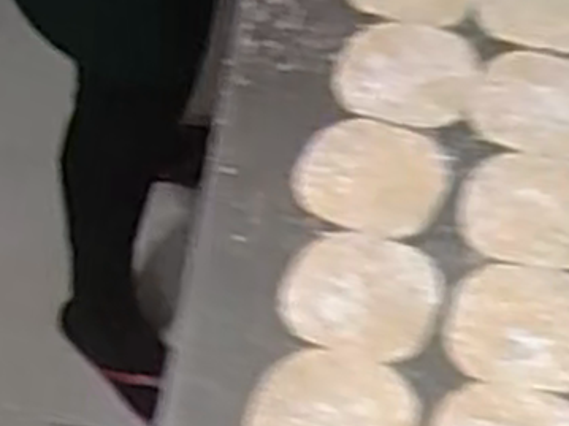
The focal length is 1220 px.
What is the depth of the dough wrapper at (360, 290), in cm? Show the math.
Edges: (282, 278), (439, 313)
Real size ≈ 8.9 cm
Size in pixels = √((439 − 282)² + (313 − 278)²) = 161 px
Distance from the camera = focal length × real size / size in pixels = 1220 × 8.9 / 161 = 67.4 cm
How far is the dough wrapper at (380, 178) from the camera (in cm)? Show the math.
Edges: (290, 178), (450, 178)
Real size ≈ 9.4 cm
Size in pixels = 450 − 290 = 160 px
Distance from the camera = focal length × real size / size in pixels = 1220 × 9.4 / 160 = 71.7 cm
